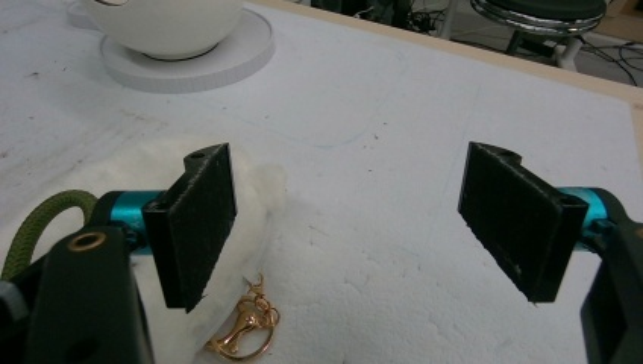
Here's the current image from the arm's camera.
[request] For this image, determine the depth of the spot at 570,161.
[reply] about 23.8 centimeters
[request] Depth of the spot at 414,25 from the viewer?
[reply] about 183.9 centimeters
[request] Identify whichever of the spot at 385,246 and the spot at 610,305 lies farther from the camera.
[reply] the spot at 385,246
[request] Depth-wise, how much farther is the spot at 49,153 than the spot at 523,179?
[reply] about 14.7 centimeters
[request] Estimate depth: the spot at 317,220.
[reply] about 19.9 centimeters
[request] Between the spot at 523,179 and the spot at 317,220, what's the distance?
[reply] about 12.9 centimeters
